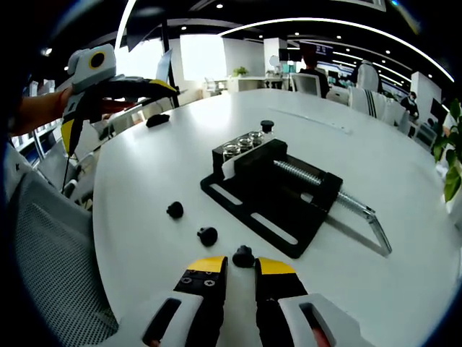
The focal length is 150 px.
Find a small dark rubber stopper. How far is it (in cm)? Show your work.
Position in the image: (242, 258)
Edge pixels: (233, 256), (253, 256)
Size in pixels = 253 - 233 = 20 px
True size ≈ 1.6 cm
Distance = focal length * true size / size in pixels = 150 * 1.6 / 20 = 12.0 cm
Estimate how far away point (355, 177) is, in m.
0.20
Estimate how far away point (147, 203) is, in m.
0.19
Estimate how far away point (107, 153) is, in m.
0.36
